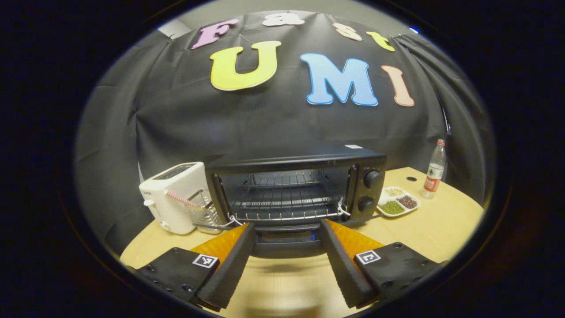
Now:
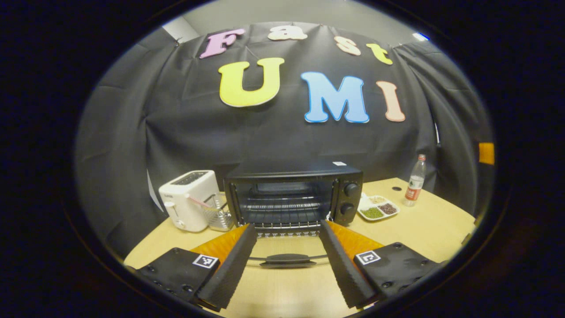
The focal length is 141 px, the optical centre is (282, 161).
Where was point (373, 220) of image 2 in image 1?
[393, 216]
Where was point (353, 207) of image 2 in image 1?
[374, 202]
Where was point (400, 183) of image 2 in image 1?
[414, 173]
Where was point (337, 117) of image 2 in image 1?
[343, 99]
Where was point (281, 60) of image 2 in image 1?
[278, 42]
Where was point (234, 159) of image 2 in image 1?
[228, 149]
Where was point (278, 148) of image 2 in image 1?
[277, 135]
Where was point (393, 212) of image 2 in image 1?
[414, 206]
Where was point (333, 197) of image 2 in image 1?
[349, 189]
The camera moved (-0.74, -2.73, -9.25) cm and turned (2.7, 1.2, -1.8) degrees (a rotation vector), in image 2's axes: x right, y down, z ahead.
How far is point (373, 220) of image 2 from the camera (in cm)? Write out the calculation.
In image 1: (393, 216)
Lens distortion: too large to triangulate
Estimated depth ≈ 36.8 cm
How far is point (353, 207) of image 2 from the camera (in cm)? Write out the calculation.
In image 1: (374, 202)
Lens distortion: too large to triangulate
Estimated depth ≈ 33.6 cm
